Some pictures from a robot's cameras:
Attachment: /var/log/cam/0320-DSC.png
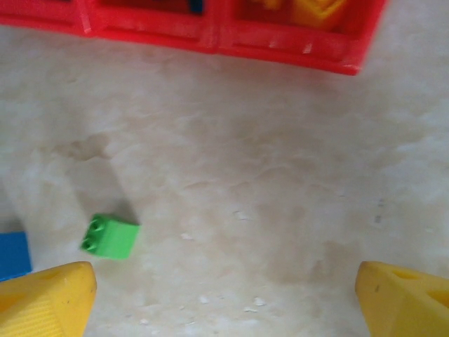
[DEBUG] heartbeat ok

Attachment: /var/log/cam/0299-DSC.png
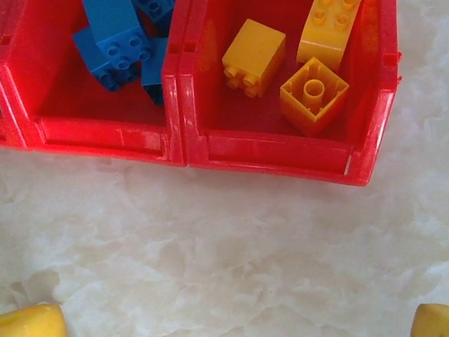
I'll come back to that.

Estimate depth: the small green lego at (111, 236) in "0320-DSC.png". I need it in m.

0.228m.

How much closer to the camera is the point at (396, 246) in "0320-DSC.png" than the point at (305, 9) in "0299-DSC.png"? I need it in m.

0.070m.

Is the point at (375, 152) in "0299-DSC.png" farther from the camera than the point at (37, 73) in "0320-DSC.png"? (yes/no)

No.

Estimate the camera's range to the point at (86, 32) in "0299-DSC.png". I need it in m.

0.280m.

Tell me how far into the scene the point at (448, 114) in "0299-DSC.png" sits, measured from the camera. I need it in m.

0.255m.

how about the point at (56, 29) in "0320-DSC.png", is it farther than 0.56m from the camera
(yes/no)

No.

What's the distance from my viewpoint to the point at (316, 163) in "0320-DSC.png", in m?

0.243m.

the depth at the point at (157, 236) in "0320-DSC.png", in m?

0.248m.

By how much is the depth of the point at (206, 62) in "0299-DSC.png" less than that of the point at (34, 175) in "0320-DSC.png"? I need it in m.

0.046m.

